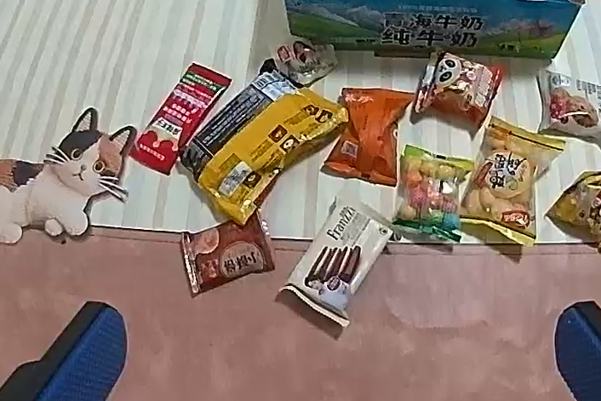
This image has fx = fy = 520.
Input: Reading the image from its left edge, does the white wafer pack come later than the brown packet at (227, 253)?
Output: yes
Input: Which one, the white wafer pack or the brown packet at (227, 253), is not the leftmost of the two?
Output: the white wafer pack
